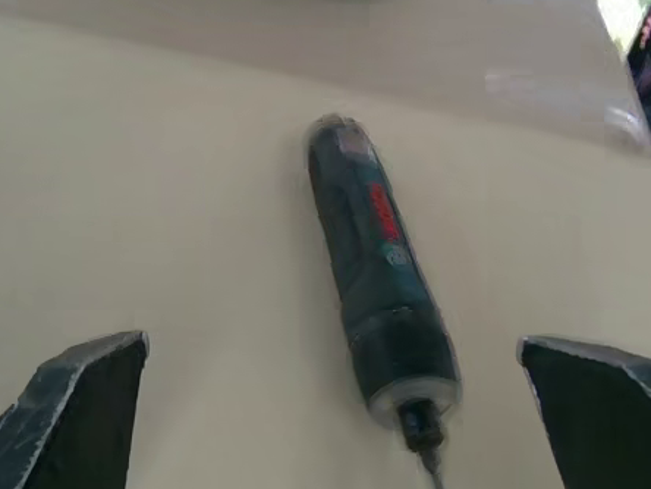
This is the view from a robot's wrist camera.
1. Pixel (79, 423) — depth? Give it in mm.
69
2. Quick one: pixel (305, 251) nearer the lens than the electric screwdriver near (374, 281)?
no
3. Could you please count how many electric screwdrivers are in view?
There is one electric screwdriver in view.
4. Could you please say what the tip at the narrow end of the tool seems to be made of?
The tip seems to be made of metal.
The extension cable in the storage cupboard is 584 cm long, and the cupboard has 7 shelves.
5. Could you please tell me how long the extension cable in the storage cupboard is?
584 cm
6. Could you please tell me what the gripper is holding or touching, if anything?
Nothing at all
